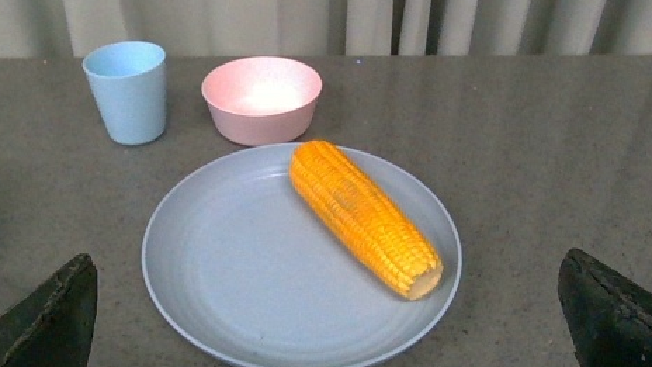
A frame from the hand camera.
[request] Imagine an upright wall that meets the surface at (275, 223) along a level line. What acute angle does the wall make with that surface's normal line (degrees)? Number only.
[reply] 2
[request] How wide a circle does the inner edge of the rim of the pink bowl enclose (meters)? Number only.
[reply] 0.113
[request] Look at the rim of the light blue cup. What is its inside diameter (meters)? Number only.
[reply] 0.073
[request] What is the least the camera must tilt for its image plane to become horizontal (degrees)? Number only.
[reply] 53
